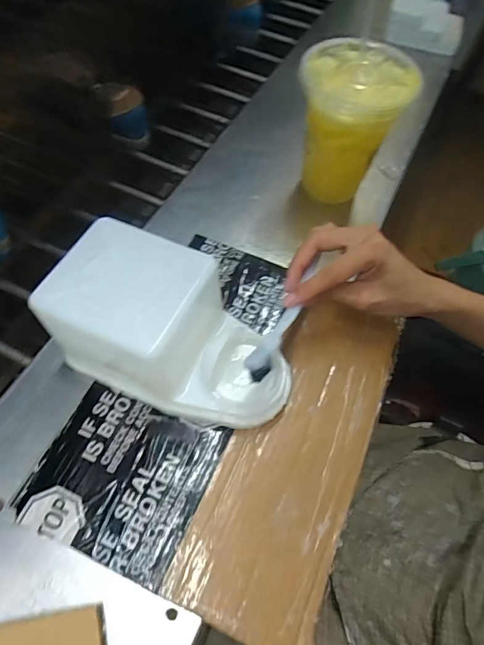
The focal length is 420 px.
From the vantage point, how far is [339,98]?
1.319ft

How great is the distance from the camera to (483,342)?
0.390 meters

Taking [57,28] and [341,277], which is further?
[57,28]

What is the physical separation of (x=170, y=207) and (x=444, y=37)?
0.557 metres

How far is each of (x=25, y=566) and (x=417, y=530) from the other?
1.130ft

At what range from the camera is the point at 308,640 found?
0.295 m

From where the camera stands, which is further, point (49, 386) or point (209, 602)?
point (49, 386)

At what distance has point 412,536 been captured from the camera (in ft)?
1.343

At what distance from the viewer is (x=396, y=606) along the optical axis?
0.388 m

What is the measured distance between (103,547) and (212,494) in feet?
0.286

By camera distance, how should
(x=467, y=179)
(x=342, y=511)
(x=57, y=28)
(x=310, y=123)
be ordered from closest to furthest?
(x=342, y=511) < (x=310, y=123) < (x=57, y=28) < (x=467, y=179)

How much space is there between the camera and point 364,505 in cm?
41.6

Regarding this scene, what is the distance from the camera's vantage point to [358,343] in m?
0.413

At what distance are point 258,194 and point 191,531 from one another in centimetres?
37.2

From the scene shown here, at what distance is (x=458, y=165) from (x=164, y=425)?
1557 millimetres

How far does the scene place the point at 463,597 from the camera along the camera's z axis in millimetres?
349

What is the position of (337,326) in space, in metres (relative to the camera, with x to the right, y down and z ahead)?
(0.094, 0.004, 0.417)

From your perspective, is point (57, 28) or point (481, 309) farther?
point (57, 28)

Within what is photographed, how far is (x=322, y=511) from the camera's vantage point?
33.3 cm

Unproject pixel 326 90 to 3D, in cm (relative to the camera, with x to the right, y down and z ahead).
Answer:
(8.0, -22.1, 40.3)

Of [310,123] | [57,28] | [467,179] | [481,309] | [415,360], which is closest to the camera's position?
[481,309]

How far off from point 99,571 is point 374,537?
0.254 meters

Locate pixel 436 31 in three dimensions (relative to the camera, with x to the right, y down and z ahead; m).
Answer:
(0.312, -0.467, 0.680)
